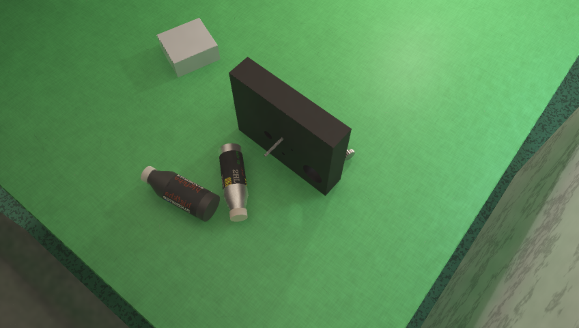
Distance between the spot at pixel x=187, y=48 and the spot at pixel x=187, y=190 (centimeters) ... 32.4
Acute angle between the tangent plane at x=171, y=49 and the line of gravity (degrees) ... 90
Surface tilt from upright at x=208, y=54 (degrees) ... 0
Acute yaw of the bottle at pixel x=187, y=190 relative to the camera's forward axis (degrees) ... 61
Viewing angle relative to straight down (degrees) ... 28
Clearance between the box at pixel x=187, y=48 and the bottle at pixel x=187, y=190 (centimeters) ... 22.3
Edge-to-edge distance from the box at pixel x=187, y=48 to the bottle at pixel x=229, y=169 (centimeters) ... 21.3
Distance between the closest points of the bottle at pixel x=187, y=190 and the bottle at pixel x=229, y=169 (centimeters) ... 0.7
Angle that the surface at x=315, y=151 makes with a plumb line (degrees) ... 0
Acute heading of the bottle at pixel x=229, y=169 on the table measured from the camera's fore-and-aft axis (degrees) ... 10
